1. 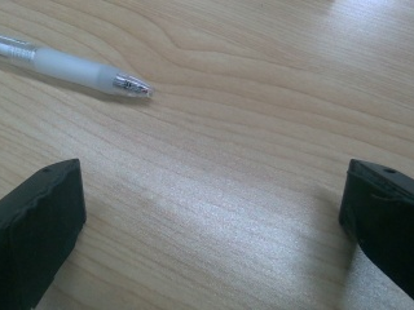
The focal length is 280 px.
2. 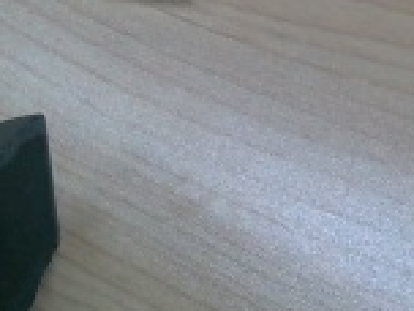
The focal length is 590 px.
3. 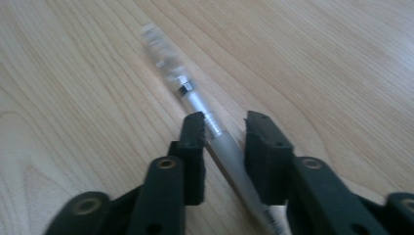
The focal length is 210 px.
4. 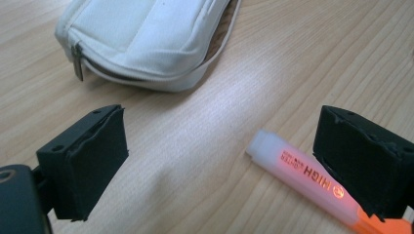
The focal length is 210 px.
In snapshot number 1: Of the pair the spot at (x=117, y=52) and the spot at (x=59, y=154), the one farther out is the spot at (x=117, y=52).
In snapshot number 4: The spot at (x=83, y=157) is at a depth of 67 mm.
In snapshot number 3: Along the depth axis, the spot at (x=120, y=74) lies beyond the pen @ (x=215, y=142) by 42 mm.
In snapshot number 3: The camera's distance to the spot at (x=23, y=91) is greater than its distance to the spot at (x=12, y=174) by 22 mm.
